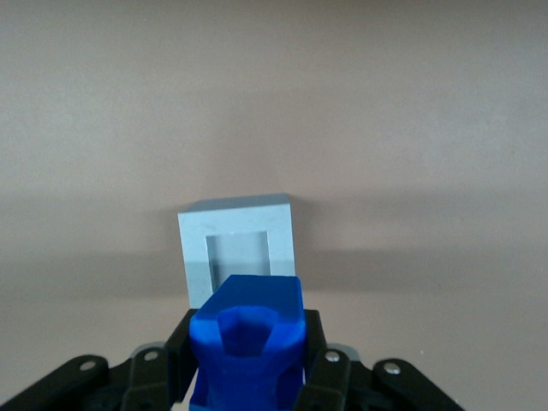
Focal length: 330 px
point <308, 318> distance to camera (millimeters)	138
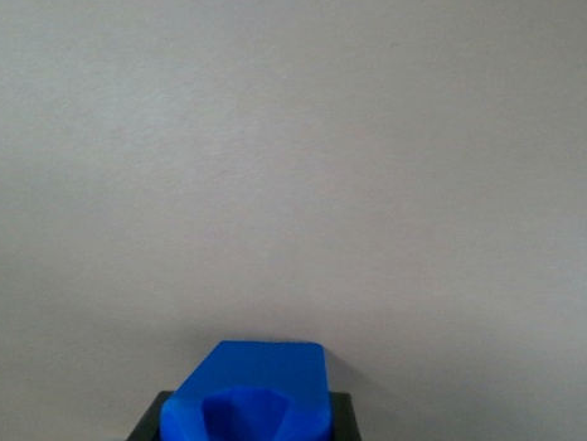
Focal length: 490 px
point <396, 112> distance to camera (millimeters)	210
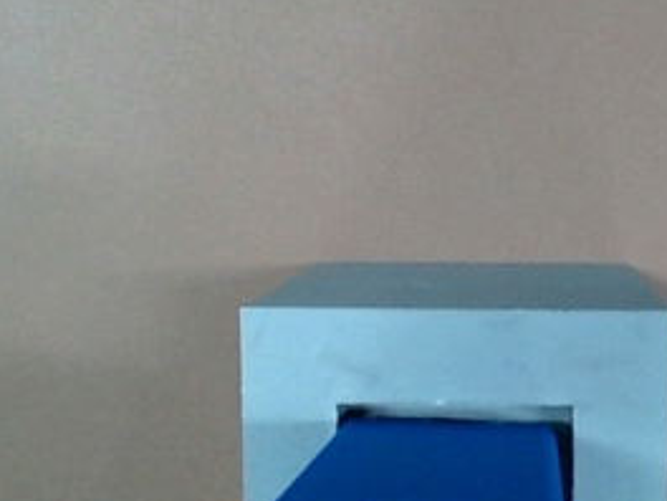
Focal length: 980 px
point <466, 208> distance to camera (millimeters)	276
